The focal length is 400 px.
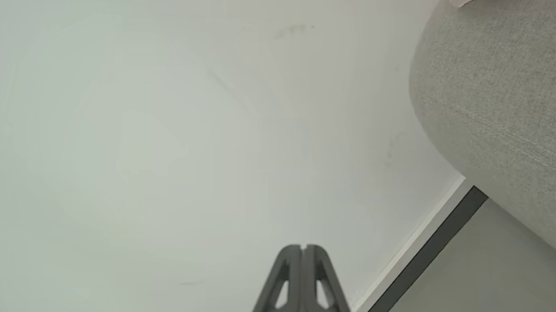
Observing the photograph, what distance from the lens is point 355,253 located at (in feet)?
2.19

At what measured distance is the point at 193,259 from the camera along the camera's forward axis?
64.0cm

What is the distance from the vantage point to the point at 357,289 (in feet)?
2.27

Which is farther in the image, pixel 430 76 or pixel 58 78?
pixel 58 78

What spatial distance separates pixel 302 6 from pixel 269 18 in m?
0.05

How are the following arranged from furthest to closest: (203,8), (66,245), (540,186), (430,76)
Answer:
1. (66,245)
2. (203,8)
3. (430,76)
4. (540,186)

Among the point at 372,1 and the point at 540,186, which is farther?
the point at 372,1

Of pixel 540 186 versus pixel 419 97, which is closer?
pixel 540 186

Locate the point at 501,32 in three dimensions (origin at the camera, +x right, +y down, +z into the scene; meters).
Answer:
(0.158, -0.088, 0.285)

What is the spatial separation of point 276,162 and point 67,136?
0.29 meters

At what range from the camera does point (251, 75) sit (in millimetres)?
559

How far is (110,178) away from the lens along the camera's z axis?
1.923ft

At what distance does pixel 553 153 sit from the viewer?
0.22 metres

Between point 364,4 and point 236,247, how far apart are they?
402mm

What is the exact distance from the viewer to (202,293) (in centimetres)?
66.4

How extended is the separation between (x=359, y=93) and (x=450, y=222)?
0.28 meters

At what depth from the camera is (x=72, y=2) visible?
20.32 inches

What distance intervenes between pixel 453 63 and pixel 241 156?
33.4cm

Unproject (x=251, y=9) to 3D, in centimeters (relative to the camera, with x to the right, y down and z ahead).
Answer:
(-3.3, -18.1, 53.5)

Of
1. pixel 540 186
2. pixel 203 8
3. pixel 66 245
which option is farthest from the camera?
pixel 66 245

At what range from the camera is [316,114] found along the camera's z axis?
1.915ft

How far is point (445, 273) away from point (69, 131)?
0.64m

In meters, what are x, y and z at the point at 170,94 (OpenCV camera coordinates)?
(-0.144, -0.079, 0.558)
